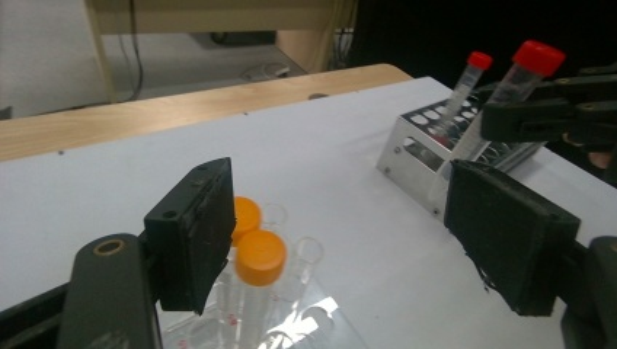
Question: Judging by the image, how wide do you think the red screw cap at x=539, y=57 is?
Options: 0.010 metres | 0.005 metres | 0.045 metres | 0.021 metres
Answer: 0.021 metres

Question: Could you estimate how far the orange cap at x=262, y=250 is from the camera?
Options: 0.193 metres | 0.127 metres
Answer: 0.127 metres

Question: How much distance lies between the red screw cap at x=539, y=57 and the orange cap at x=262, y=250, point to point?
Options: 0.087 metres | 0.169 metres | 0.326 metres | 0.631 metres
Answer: 0.169 metres

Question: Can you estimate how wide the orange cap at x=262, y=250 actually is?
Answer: 0.020 metres

